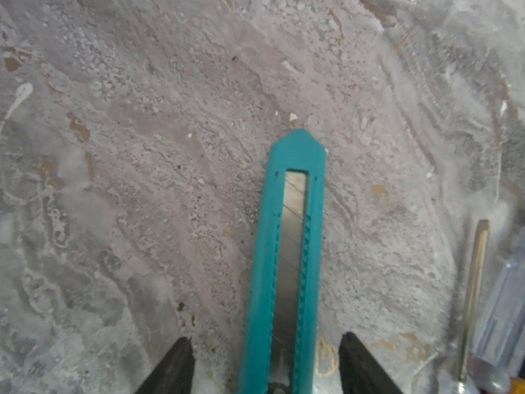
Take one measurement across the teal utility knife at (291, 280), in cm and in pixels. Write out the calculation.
Real span ≈ 2.7 cm
Edges: (251, 275), (318, 284)
Span in the image = sqrt((318 - 251)^2 + (284 - 275)^2) = 68 px
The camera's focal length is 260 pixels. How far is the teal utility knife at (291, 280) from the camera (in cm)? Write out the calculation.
Distance = focal length * real span / span in the image = 260 * 2.7 / 68 = 10.3 cm
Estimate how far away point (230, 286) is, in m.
0.11
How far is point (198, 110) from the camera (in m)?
0.11
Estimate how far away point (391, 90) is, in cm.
12.4
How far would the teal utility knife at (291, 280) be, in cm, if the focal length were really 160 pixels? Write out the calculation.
Distance = focal length * real span / span in the image = 160 * 2.7 / 68 = 6.4 cm
